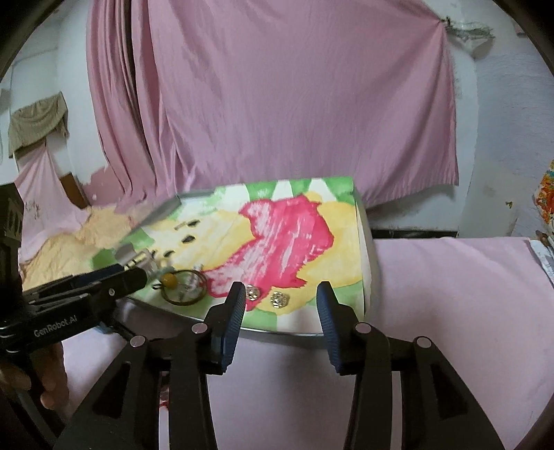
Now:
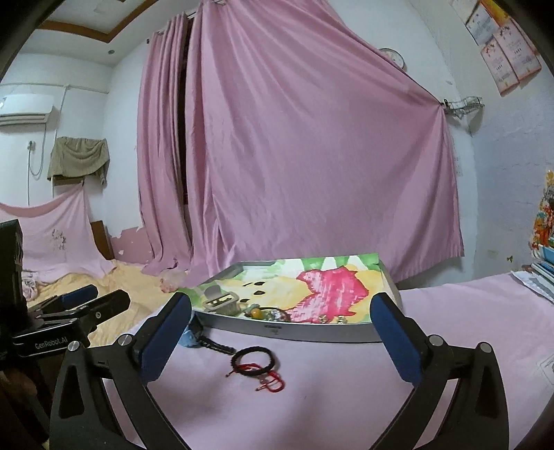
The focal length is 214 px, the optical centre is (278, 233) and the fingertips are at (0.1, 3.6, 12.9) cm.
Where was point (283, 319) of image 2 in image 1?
[200, 288]
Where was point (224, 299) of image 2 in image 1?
[139, 259]
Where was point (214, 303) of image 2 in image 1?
[131, 264]
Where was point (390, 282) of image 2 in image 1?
[365, 225]
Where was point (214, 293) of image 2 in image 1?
[126, 254]
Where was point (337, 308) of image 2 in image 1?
[280, 269]
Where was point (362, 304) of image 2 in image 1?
[319, 263]
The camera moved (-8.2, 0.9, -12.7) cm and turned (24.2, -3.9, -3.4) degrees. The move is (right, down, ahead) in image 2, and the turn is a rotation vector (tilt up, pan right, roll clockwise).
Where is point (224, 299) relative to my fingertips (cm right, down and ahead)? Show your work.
Match in image 1: (139, 259)
Lens distortion: too large to triangulate
Depth ≈ 33.3 cm
Right of the camera ≈ -8.9 cm
Down from the camera ≈ 10.8 cm
From the fingertips = (right, down, depth) - fingertips = (-8.9, 10.8, 33.3) - (0.1, 3.6, 12.9) = (-9.0, 7.2, 20.4) cm
Between the fingers? no
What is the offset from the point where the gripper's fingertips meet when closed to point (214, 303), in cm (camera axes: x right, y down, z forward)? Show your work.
Match in image 1: (131, 264)
Lens distortion: too large to triangulate
Depth ≈ 31.7 cm
Right of the camera ≈ -10.1 cm
Down from the camera ≈ 11.2 cm
From the fingertips = (right, down, depth) - fingertips = (-10.1, 11.2, 31.7) - (0.1, 3.6, 12.9) = (-10.2, 7.6, 18.8) cm
Between the fingers? no
